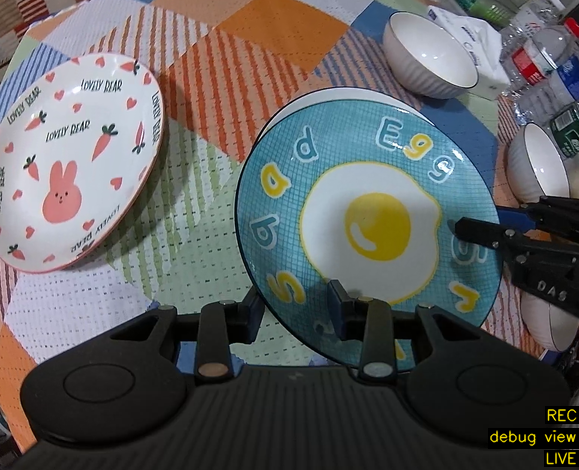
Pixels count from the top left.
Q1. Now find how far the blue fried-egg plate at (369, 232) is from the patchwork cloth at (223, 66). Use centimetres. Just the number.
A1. 20.3

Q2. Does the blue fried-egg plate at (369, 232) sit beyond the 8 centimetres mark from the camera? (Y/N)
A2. Y

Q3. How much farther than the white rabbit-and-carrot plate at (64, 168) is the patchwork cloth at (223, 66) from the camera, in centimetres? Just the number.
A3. 5.4

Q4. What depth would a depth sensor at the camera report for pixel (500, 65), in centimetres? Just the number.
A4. 25.8

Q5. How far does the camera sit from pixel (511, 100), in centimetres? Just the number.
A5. 31.1

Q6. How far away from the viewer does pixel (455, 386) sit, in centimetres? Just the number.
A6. 5.0

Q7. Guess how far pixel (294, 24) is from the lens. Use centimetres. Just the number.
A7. 25.9

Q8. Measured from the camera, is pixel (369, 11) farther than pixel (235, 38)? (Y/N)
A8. Y

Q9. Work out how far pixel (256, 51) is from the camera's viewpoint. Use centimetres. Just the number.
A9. 23.9

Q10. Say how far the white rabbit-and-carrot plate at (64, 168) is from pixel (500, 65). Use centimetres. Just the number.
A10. 53.2

